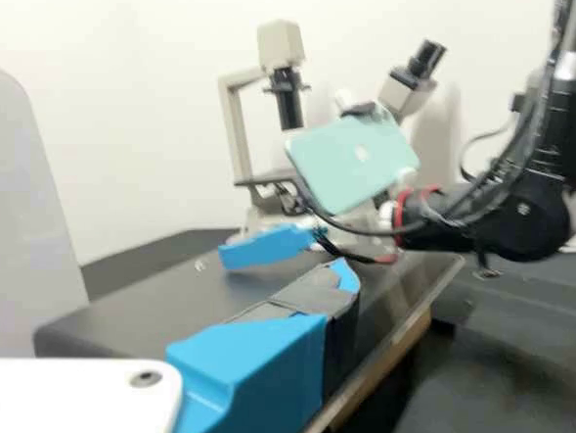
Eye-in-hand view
1. Please tell me the depth of the microscope at (288, 101) as seen from the camera. Round it. Say it as you would aloud.
seventy-seven centimetres
2. Please tell me the depth of the tray at (163, 307) as seen from the camera. Round it. Say it as you would aloud.
thirty-eight centimetres
3. Please tell me the depth of the point at (566, 297) as seen from the camera. Round it. Say it as you would aloud.
fifty-two centimetres
4. Please tell me the depth of the point at (545, 432) as seen from the camera. Round it. Say it as you would aloud.
thirty-two centimetres
5. Please tell me the depth of the point at (379, 318) as seen from the camera. Round it. Say it as you would aloud.
thirty-four centimetres
